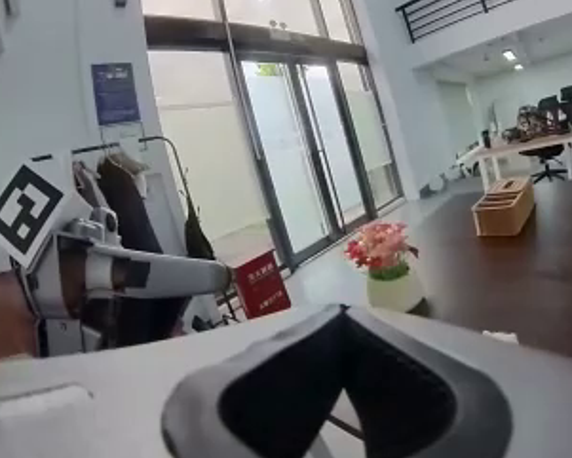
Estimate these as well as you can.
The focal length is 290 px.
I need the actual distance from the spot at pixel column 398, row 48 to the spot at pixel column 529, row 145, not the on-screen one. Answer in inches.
126.8 in.

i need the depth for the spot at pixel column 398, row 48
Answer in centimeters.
398.4 cm.

